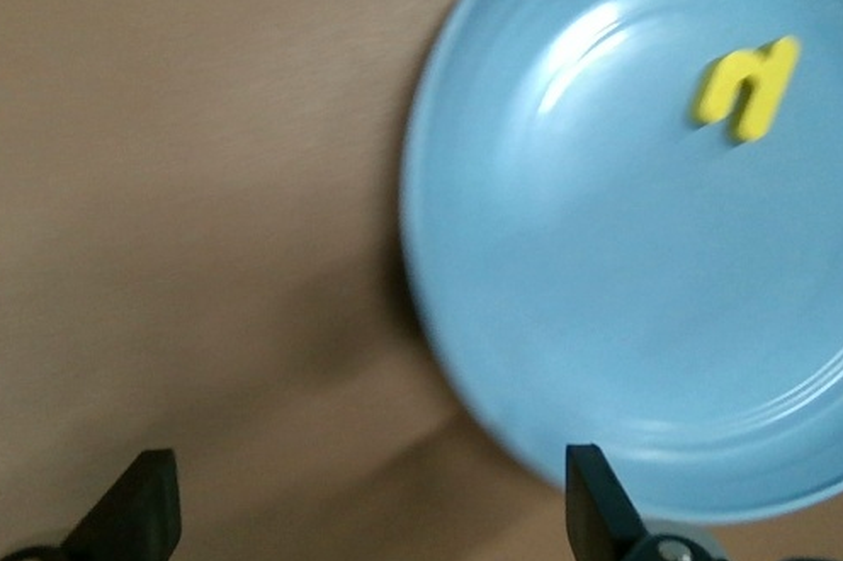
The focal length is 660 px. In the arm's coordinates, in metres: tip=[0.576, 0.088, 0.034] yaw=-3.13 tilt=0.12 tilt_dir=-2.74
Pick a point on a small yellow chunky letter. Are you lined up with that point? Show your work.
Small yellow chunky letter: at (750, 87)
Going straight down, the gripper lands at: (366, 402)
Offset right in the image ≈ 0.119 m
Offset up in the image ≈ 0.096 m
Image right, in the arm's axes = (cos(yaw), sin(yaw)) = (cos(-3.13), sin(-3.13)) = (-1.000, -0.012)
Image up, in the arm's axes = (-sin(yaw), cos(yaw)) = (0.012, -1.000)
Move = offset right · image right + offset up · image up = 0.119 · (-1.000, -0.012) + 0.096 · (0.012, -1.000) = (-0.118, -0.097) m
Target = tip + move = (0.576, 0.088) + (-0.118, -0.097) = (0.458, -0.009) m
Distance to move = √((-0.118)² + (-0.097)²) = 0.153 m
Lined up (within 0.02 m)? 0.153 ≥ 0.02, so no
